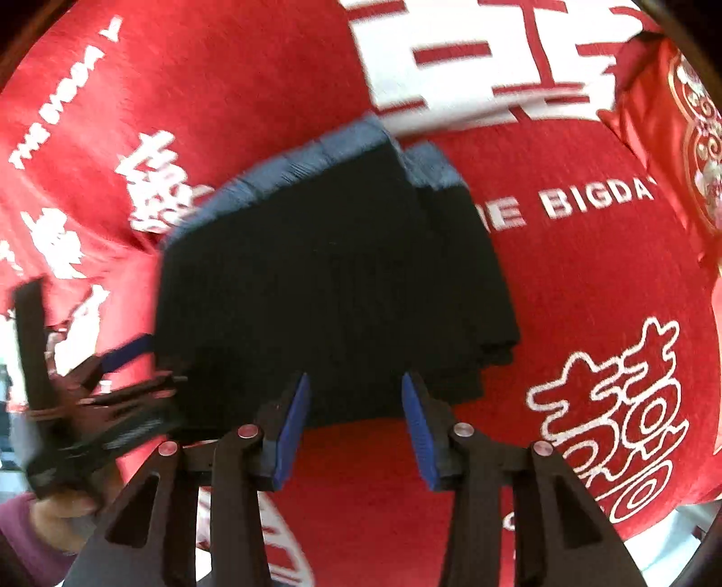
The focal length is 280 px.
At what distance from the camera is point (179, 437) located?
0.491 ft

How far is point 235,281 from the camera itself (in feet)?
0.561

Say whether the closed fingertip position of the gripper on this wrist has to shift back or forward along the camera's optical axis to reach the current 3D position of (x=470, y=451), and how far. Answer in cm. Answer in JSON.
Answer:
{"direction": "back", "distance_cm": 6.5}

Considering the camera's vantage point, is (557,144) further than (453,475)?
Yes

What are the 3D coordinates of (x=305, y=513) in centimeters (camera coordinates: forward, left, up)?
(17.3, 4.0, -16.5)

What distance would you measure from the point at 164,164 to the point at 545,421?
0.422 meters

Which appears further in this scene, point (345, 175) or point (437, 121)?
point (437, 121)

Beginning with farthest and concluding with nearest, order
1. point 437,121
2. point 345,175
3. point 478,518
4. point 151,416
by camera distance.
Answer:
point 437,121, point 345,175, point 151,416, point 478,518

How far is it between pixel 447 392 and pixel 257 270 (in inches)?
5.24

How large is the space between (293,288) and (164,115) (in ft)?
0.793

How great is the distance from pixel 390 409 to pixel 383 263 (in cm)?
7.6

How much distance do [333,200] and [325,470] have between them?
0.186 meters

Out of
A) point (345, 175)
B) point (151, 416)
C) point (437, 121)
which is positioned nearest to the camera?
point (151, 416)

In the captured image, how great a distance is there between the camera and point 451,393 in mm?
133

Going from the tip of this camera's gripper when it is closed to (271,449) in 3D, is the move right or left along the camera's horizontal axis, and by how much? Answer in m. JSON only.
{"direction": "left", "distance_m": 0.025}

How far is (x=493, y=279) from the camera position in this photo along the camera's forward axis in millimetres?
144

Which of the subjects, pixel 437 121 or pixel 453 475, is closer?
pixel 453 475

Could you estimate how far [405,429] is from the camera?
0.169 metres

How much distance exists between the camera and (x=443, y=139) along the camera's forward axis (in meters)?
0.219

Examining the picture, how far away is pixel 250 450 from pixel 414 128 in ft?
0.851

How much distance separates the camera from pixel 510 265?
0.171m

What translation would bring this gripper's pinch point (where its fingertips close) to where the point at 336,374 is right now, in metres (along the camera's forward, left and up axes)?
(0.011, 0.011, 0.001)

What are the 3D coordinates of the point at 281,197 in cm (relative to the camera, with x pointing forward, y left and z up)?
(17.5, 5.1, 7.4)

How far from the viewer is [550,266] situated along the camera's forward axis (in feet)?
0.526

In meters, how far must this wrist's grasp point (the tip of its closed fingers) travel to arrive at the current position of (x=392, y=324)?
0.033

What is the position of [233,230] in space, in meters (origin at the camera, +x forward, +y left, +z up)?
(0.183, 0.089, 0.055)

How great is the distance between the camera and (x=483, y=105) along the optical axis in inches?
7.21
